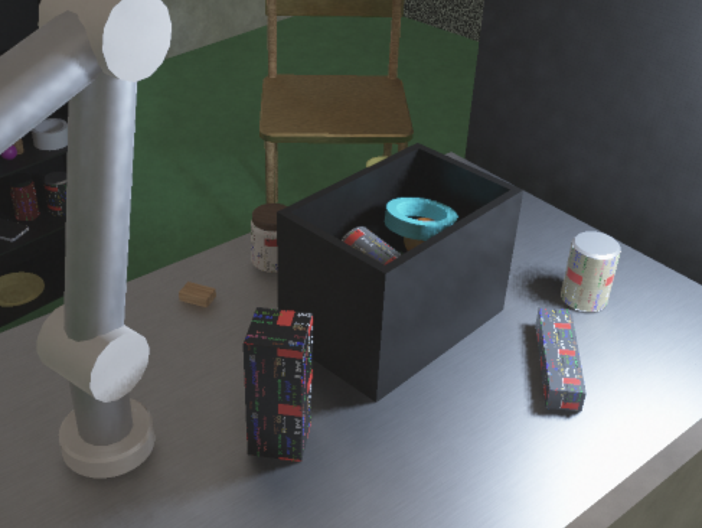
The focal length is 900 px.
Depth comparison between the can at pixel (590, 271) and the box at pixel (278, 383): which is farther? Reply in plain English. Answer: The can lies farther out.
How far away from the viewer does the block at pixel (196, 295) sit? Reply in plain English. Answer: It's roughly 4.6 feet from the lens.
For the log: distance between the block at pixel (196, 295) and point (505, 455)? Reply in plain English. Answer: About 1.8 feet apart.
